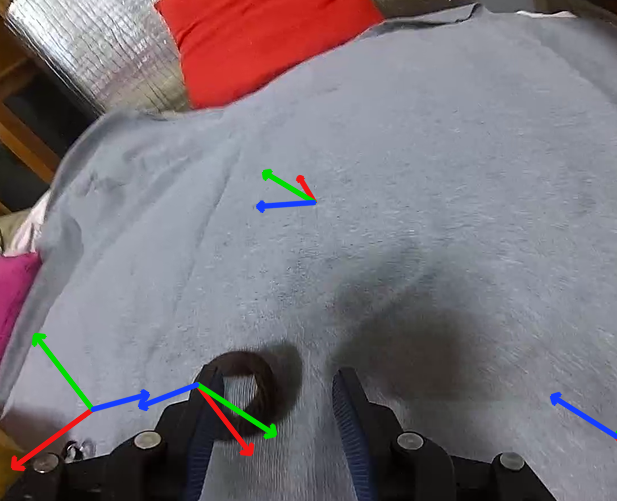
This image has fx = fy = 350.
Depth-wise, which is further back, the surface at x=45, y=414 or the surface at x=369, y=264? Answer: The surface at x=45, y=414, by depth.
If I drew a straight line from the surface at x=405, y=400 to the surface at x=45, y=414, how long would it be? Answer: Estimated: 34.2 centimeters.
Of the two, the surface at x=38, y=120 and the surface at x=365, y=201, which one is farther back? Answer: It's the surface at x=38, y=120.
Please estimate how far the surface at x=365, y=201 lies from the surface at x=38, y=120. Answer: About 99.2 centimeters, straight-line.
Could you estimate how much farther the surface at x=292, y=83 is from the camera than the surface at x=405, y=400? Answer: 29.4 centimeters behind.
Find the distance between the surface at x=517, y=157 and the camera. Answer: About 17.0 centimeters from the camera.
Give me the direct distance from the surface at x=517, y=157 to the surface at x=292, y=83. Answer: 32.7 centimeters or so.
